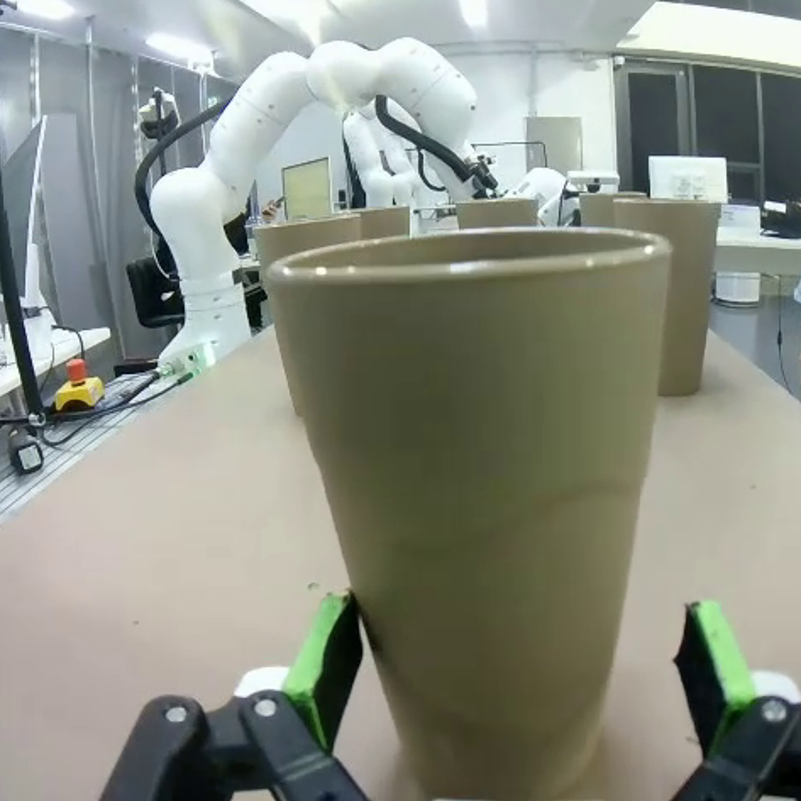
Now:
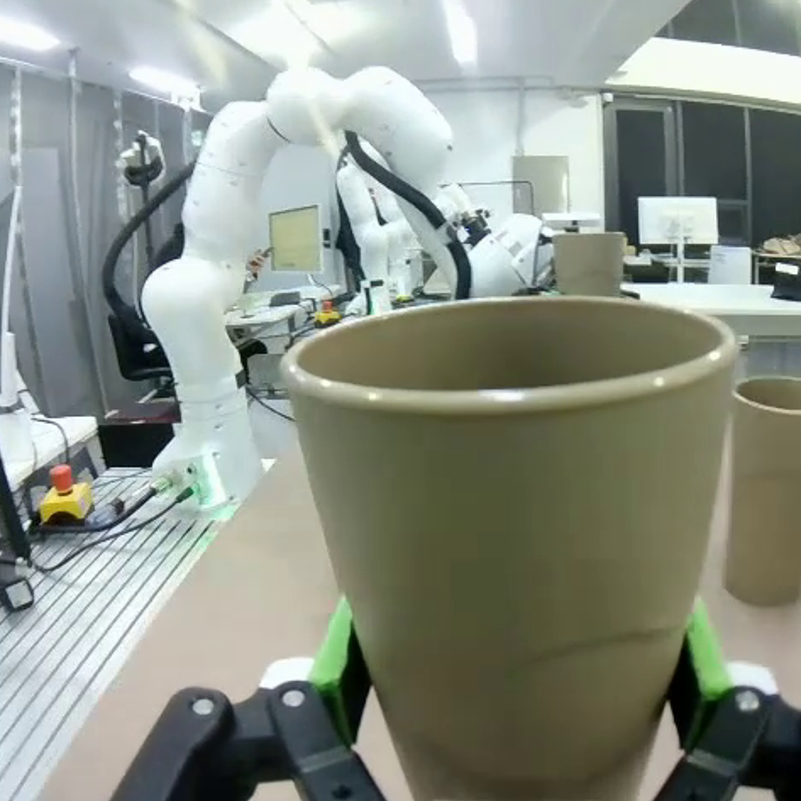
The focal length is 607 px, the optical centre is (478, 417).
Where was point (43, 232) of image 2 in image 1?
[63, 193]
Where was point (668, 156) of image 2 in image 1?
[680, 119]
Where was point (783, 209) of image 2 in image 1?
[795, 172]
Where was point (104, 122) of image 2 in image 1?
[120, 87]
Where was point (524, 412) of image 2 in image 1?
moved
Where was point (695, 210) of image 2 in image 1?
[705, 170]
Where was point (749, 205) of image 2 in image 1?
[761, 169]
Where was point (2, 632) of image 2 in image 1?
[11, 489]
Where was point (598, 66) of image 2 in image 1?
[608, 30]
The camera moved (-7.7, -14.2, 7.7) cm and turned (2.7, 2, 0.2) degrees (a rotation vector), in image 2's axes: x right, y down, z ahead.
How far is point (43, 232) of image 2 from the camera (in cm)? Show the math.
In image 1: (63, 193)
Lens distortion: too large to triangulate
Depth by eye ≈ 312.0 cm
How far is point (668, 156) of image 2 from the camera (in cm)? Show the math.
In image 1: (680, 119)
Lens distortion: too large to triangulate
Depth by eye ≈ 557.6 cm
